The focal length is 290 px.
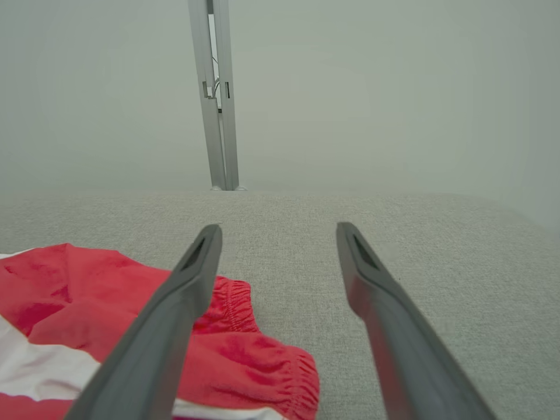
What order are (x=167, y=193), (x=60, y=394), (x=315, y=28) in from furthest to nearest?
(x=315, y=28)
(x=167, y=193)
(x=60, y=394)

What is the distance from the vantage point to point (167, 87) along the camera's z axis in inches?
25.71

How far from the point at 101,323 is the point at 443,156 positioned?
79.1 centimetres

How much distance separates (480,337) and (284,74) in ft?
1.951

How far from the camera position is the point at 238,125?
0.698 meters

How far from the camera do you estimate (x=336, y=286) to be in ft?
0.890

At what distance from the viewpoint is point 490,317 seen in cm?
25.0

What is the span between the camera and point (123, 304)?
0.218 m

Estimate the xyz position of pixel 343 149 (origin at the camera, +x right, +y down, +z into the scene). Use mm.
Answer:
(157, -152, 722)

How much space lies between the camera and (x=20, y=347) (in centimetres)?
18.2

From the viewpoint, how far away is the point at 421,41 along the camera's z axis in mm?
609

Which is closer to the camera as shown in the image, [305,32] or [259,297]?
[259,297]

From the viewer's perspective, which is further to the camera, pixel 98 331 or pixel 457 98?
pixel 457 98

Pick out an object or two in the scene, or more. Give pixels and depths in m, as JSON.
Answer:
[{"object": "gathered waistband", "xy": [297, 374], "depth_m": 0.136}]

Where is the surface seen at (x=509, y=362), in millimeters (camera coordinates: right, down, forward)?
(171, 114, 214)

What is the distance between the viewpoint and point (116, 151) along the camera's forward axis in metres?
0.729

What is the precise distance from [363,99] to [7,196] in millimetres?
716

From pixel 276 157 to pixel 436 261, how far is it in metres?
0.499
